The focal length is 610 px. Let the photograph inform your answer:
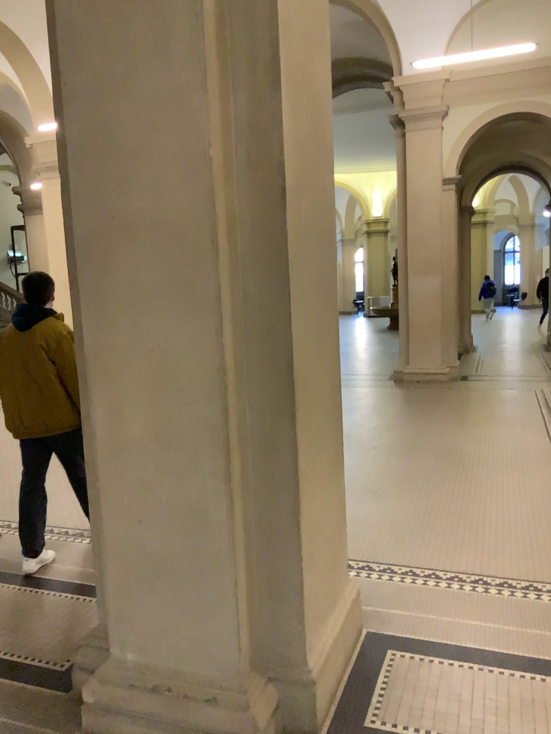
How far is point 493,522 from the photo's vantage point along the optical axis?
13.0 feet

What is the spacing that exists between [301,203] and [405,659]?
1931mm

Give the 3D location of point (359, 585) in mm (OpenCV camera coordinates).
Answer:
(445, 1193, 3207)

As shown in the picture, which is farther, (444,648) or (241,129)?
(444,648)

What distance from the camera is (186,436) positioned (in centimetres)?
204

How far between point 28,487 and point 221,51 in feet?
9.05

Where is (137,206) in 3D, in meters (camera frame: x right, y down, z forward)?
(-0.45, -0.50, 1.99)

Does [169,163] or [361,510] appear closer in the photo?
[169,163]

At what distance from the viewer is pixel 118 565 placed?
7.31 feet

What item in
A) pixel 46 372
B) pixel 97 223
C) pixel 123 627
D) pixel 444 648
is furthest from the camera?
pixel 46 372

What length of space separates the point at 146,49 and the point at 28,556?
9.86 feet

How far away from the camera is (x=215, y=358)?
6.59 ft

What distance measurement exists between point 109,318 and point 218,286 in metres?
0.40

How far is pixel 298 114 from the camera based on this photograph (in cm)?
221

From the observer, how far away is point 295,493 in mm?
2189

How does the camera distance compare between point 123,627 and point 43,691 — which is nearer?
point 123,627

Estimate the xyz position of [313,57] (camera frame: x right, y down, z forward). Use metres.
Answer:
(0.15, -1.15, 2.32)

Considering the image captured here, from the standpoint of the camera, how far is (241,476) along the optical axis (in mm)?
2113

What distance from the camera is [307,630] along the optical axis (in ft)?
7.56

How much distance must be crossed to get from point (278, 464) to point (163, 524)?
0.45 metres

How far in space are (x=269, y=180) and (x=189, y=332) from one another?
1.88 feet

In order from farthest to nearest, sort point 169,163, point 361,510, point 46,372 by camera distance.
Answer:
point 361,510, point 46,372, point 169,163

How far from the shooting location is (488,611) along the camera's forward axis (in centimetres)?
291
